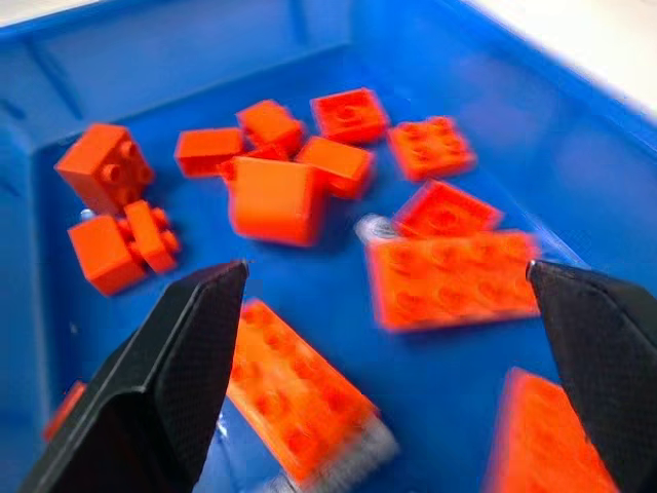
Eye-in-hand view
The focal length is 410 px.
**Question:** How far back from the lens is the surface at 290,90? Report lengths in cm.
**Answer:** About 23.8 cm.

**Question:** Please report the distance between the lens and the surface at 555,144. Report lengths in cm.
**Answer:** About 15.3 cm.

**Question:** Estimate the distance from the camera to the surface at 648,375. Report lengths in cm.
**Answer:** About 6.3 cm.

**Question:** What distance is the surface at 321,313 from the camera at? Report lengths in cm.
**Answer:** About 15.5 cm.

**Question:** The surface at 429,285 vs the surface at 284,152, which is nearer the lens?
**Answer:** The surface at 429,285.

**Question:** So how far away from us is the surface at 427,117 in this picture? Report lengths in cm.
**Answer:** About 21.7 cm.

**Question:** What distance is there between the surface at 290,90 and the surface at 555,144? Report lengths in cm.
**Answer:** About 14.7 cm.

